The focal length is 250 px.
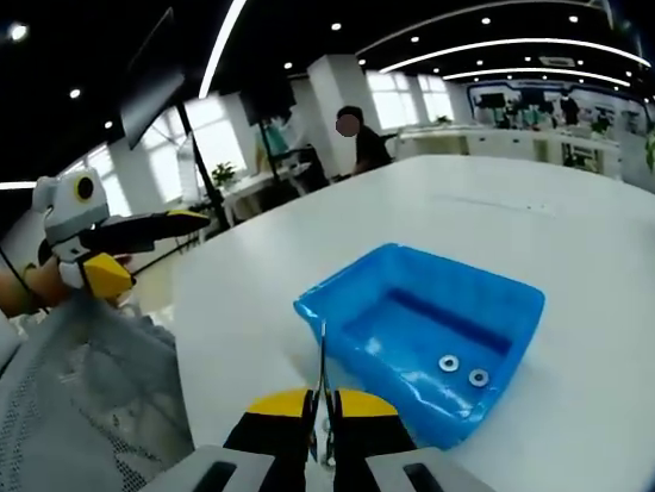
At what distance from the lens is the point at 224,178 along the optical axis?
285.1 centimetres

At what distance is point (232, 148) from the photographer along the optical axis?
387.3 cm

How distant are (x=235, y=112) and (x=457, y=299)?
4.625 m

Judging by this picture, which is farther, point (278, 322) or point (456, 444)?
point (278, 322)

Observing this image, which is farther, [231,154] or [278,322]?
[231,154]

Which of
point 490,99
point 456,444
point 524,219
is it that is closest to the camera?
point 456,444

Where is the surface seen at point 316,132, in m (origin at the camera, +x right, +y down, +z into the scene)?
(-0.198, -2.122, 4.372)

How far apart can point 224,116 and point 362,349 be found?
4.587 m

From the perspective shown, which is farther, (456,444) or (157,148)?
(157,148)

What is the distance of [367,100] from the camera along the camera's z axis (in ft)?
12.018

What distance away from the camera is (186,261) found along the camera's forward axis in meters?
0.599

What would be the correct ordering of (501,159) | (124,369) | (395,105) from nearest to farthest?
(124,369) < (501,159) < (395,105)

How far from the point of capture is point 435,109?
210.00 inches

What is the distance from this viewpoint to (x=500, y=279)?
15.5 centimetres

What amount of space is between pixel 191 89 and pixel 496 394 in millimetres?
4684

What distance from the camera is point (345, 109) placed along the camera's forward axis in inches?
75.25

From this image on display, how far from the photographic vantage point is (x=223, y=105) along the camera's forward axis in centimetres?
361.8

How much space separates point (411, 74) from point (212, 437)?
674.6 cm

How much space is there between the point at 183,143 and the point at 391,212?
80.4cm

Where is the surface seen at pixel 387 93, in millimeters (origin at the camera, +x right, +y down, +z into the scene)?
(1306, -3326, 4629)

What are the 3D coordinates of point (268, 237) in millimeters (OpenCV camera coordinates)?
(-133, -20, 560)

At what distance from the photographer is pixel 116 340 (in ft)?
0.632

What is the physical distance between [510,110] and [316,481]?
228.37 inches
